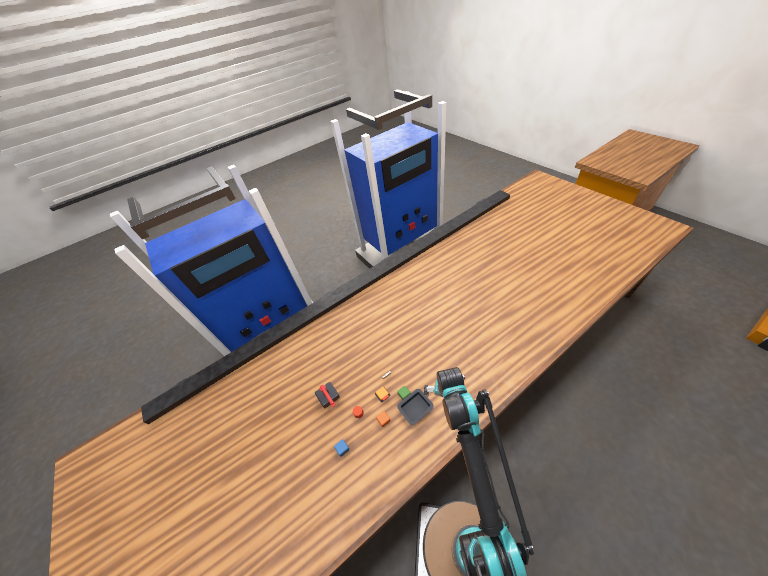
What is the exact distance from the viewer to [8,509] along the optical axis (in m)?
2.352

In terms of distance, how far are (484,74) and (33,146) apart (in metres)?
6.430

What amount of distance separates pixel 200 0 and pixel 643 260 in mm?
6169

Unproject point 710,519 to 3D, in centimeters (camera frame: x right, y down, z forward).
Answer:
(199.0, 141.1, 183.4)

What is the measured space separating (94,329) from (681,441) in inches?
223.77

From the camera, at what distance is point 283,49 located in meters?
5.046

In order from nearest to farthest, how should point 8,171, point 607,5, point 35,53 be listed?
point 607,5
point 35,53
point 8,171

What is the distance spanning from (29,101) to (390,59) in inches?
221.56

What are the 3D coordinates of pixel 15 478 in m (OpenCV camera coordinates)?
(-3.064, 1.584, 2.502)

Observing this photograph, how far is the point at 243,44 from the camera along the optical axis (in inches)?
185.37

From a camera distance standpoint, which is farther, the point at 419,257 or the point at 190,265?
the point at 419,257

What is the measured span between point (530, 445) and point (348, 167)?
2790mm

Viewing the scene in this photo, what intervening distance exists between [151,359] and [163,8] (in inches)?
181.03

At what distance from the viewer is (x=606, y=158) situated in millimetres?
3207

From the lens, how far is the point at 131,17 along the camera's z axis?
12.812ft

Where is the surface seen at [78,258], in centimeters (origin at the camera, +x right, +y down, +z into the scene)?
(-460.6, -44.5, 453.7)

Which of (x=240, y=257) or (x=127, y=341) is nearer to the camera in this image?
(x=240, y=257)

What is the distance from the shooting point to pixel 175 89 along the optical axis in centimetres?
453.5

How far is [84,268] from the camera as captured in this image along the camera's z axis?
4349 mm

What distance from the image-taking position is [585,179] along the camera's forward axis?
329.3cm

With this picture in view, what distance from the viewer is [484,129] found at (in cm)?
516.7

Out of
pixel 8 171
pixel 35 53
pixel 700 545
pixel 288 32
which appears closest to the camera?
pixel 700 545
